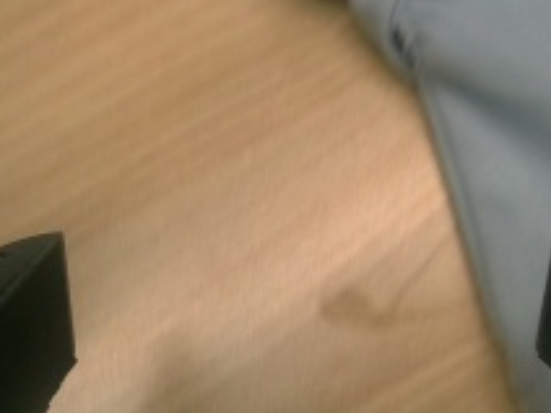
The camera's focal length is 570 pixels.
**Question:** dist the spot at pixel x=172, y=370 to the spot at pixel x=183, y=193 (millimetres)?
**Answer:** 45mm

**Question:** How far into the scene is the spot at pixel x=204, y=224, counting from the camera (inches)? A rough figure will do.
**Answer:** 6in

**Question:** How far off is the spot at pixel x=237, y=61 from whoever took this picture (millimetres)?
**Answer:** 162mm

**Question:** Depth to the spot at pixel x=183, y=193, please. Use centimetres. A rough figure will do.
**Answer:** 15cm

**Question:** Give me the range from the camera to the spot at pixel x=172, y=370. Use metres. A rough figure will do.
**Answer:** 0.13m

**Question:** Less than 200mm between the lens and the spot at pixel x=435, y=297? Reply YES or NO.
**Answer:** YES

